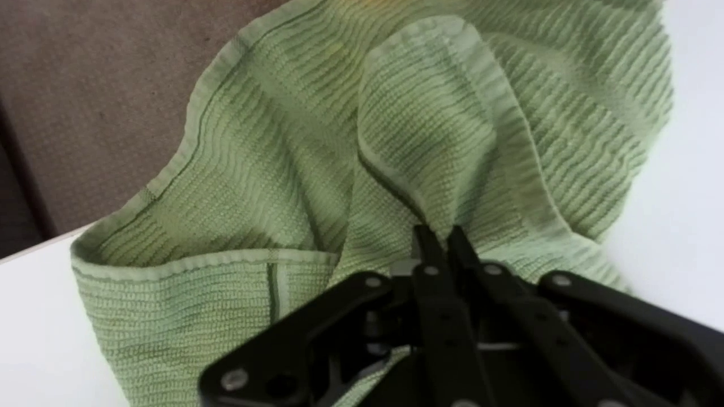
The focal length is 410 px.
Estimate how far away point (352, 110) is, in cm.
18.1
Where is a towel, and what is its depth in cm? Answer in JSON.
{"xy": [271, 169], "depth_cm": 17.8}
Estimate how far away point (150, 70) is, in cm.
102.3
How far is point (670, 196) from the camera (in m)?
0.186
